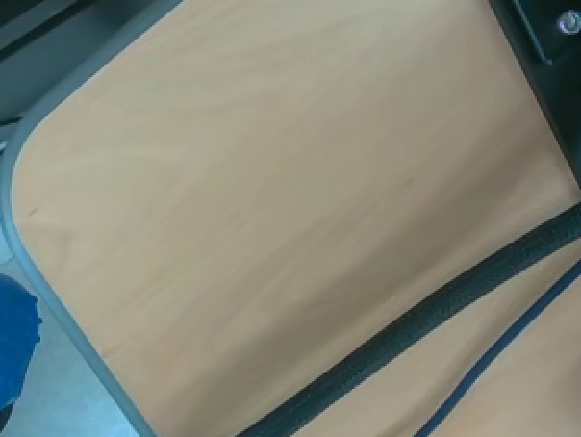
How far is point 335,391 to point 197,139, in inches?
5.1
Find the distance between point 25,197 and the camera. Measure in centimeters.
33.8
